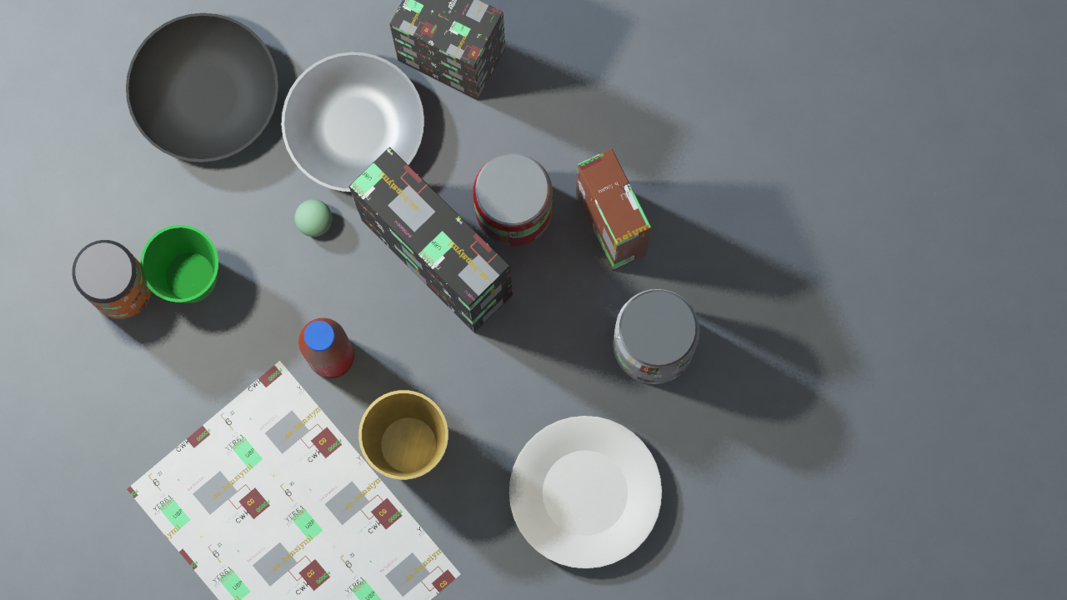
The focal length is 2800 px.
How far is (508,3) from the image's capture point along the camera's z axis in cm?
302.7

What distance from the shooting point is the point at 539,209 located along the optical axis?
287.4cm

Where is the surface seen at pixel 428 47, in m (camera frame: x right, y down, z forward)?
(-0.107, -0.259, 2.870)

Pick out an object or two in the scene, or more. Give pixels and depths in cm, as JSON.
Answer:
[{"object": "box", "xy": [432, 239], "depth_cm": 278.9}]

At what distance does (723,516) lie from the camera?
2.944 metres

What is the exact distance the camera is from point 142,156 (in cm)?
300.4

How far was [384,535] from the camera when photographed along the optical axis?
9.655ft

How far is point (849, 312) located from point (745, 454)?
0.618 ft

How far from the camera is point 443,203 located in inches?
110.03

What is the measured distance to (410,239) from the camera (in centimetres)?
278.9

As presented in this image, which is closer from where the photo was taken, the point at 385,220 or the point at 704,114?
the point at 385,220

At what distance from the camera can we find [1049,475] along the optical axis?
2949 millimetres

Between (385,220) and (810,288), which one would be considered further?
(810,288)

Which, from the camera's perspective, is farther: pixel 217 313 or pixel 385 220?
pixel 217 313

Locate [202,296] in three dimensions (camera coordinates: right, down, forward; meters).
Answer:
(-0.345, -0.004, 2.926)

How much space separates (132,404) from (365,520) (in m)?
0.277

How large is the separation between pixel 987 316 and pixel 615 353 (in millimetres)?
399

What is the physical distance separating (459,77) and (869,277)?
19.07 inches
